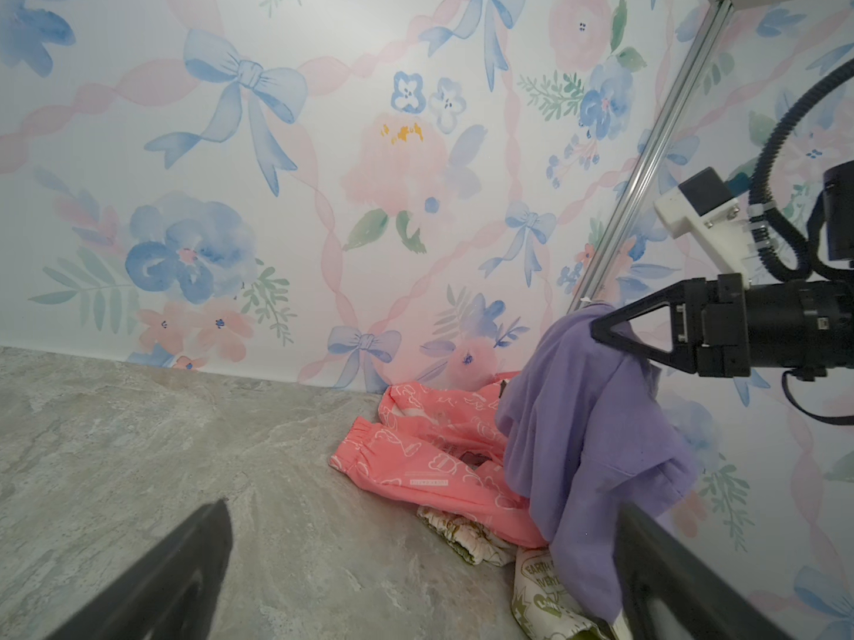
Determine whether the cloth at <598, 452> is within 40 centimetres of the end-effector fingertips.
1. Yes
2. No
1
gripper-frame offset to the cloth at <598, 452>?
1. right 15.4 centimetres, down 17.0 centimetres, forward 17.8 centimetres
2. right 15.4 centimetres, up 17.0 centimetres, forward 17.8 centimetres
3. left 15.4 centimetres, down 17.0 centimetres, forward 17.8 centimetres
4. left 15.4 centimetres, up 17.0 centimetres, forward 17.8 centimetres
1
